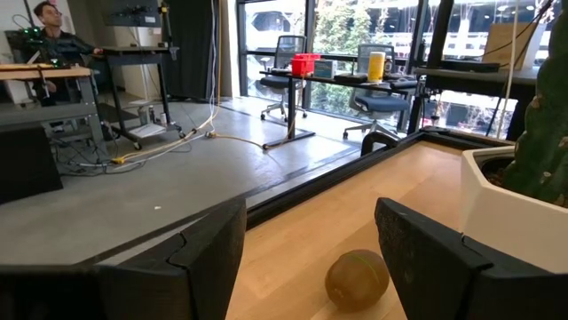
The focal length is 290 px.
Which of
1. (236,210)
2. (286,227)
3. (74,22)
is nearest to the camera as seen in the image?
(236,210)

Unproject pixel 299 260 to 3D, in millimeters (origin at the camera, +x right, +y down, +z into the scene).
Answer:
(15, 113, 333)

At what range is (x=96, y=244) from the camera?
1.53m

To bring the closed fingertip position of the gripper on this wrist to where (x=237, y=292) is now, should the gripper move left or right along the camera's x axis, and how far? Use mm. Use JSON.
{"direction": "left", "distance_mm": 60}

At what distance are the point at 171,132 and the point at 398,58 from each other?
2741mm

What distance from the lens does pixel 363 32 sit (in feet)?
11.08

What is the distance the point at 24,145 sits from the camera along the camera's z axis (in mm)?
1890

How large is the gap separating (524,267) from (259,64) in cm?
479.9

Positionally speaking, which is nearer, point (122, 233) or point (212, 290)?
point (212, 290)

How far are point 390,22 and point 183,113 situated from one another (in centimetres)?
289.7

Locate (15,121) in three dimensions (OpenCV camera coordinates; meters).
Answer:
(-1.817, -0.279, 1.906)

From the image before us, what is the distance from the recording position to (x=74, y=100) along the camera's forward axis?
2.21m

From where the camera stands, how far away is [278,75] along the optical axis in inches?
102.30

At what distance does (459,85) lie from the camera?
1003mm

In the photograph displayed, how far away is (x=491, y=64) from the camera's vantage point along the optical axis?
1.01m

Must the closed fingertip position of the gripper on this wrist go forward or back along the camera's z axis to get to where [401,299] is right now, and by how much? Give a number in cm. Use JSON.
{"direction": "back", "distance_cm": 2.2}

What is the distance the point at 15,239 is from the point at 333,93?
332.3cm

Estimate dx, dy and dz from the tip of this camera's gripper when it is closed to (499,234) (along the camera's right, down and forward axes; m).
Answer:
(0.157, 0.037, 0.114)

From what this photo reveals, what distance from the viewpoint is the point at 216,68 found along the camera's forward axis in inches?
166.38

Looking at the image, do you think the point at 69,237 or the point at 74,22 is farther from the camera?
the point at 74,22

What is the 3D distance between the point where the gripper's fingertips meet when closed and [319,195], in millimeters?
368

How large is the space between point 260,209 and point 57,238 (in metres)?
1.72

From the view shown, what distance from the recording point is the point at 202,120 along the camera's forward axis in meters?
3.75

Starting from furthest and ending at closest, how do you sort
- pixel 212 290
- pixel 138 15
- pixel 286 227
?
pixel 138 15, pixel 286 227, pixel 212 290

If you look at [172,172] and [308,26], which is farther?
[308,26]

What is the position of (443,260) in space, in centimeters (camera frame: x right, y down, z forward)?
(3.7, 2.3, 6.8)

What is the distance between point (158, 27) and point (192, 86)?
5.116 ft
